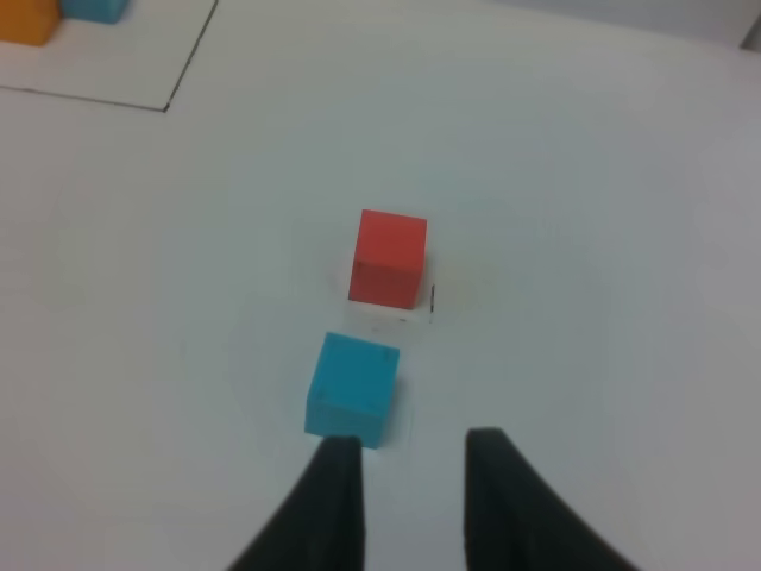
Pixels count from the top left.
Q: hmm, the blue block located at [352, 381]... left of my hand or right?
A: left
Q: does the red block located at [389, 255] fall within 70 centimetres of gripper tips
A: yes
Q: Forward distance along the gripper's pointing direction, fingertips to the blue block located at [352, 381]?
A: around 21.6 centimetres
